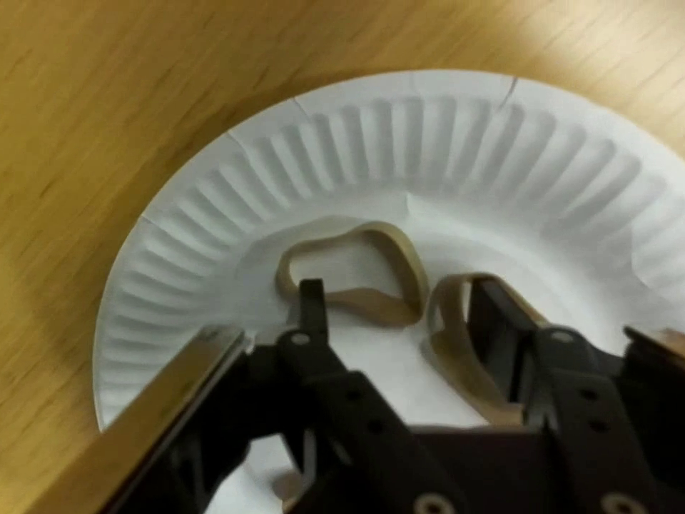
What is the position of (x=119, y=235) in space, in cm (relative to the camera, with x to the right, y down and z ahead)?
(-8.0, -0.8, 18.3)

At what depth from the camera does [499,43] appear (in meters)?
0.158

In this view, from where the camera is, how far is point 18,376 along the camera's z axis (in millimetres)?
204

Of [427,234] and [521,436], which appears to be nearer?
[521,436]

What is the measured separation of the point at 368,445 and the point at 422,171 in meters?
0.103

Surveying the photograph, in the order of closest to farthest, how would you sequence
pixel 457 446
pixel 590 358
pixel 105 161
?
pixel 457 446 < pixel 590 358 < pixel 105 161

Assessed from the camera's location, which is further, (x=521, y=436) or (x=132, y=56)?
(x=132, y=56)

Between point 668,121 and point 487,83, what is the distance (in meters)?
0.056

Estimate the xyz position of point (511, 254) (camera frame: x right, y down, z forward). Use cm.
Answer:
(5.5, -0.1, 17.6)

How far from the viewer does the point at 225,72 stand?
0.164 m

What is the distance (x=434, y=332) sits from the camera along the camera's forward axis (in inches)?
7.31

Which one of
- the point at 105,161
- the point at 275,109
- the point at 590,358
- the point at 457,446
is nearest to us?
the point at 457,446

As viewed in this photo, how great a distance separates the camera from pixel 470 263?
0.177 metres

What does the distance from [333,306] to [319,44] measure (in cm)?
8.6

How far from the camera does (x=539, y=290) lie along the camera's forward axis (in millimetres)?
179

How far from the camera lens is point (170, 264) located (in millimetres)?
175

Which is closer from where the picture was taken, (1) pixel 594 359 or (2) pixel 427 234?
(1) pixel 594 359

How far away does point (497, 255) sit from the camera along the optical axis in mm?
176

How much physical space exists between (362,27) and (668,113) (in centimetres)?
9.3

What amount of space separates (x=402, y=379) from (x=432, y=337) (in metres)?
0.020

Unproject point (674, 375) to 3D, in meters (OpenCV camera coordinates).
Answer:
(0.067, 0.024, 0.110)

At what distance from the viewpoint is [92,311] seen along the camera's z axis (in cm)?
19.3

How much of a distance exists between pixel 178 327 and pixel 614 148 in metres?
0.153
